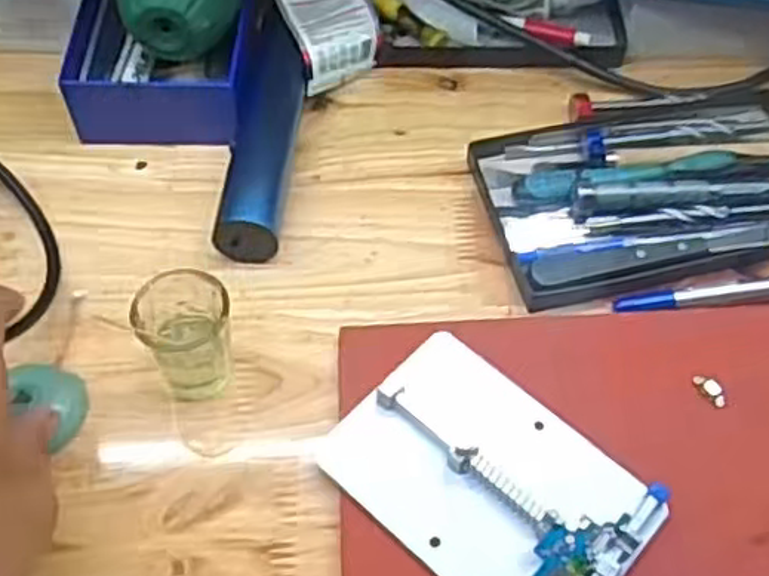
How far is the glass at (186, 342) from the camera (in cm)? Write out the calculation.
Endpoints: (179, 268), (179, 400)
True size ≈ 5.4 cm
Apparent size = 400 - 268 = 132 px
Focal length ≈ 910 px
Distance = focal length · true size / apparent size = 910 · 5.4 / 132 = 37.2 cm
